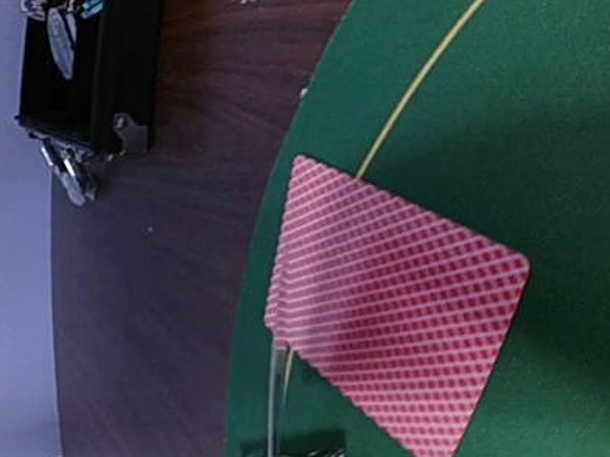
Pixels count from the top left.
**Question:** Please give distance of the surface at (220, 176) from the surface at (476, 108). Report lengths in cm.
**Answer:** About 12.5 cm.

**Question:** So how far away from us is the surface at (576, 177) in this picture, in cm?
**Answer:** About 10.0 cm.

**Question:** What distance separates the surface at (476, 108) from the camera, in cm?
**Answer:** About 11.9 cm.

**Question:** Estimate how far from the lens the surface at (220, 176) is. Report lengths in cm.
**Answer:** About 21.8 cm.

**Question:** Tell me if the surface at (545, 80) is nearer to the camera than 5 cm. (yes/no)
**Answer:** No.

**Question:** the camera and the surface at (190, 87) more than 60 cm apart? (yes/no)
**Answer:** No.

